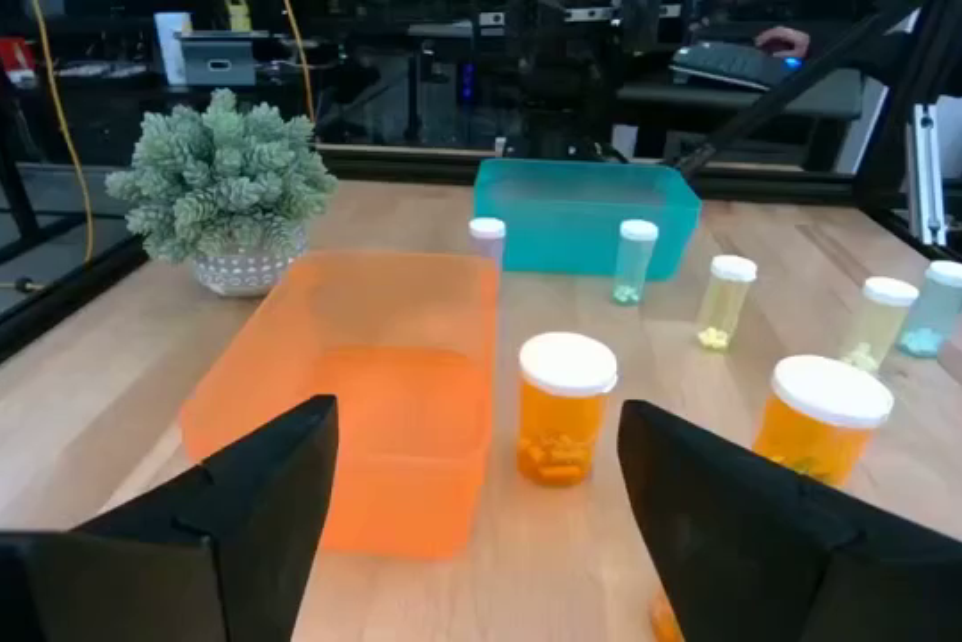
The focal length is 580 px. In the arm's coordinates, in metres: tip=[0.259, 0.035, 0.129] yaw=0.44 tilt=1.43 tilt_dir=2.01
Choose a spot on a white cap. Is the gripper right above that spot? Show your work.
White cap: at (569, 364)
Spot straight below the gripper: below the image
Gap right in the image ~ 0.054 m
Gap up in the image ~ 0.137 m
Image right, in the arm's axes = (cos(yaw), sin(yaw)) = (cos(0.44), sin(0.44)) = (0.905, 0.426)
Image up, in the arm's axes = (-sin(yaw), cos(yaw)) = (-0.426, 0.905)
Move = gap right * image right + gap up * image up = 0.054 * (0.905, 0.426) + 0.137 * (-0.426, 0.905) = (-0.009, 0.147) m
New position = tip + move = (0.259, 0.035) + (-0.009, 0.147) = (0.250, 0.182) m
Distance to move = sqrt((-0.009)**2 + 0.147**2) = 0.147 m
Lined up (within 0.02 m)? 0.147 >= 0.02, so no
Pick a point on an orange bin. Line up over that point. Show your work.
Orange bin: at (371, 329)
Spot straight below the gripper: below the image
Gap right in the image ~ -0.050 m
Gap up in the image ~ 0.259 m
Image right, in the arm's axes = (cos(yaw), sin(yaw)) = (cos(0.44), sin(0.44)) = (0.905, 0.426)
Image up, in the arm's axes = (-sin(yaw), cos(yaw)) = (-0.426, 0.905)
Move = gap right * image right + gap up * image up = -0.050 * (0.905, 0.426) + 0.259 * (-0.426, 0.905) = (-0.156, 0.213) m
New position = tip + move = (0.259, 0.035) + (-0.156, 0.213) = (0.103, 0.248) m
Distance to move = sqrt((-0.156)**2 + 0.213**2) = 0.264 m
Lined up to begin with (within 0.02 m)? 0.264 >= 0.02, so no
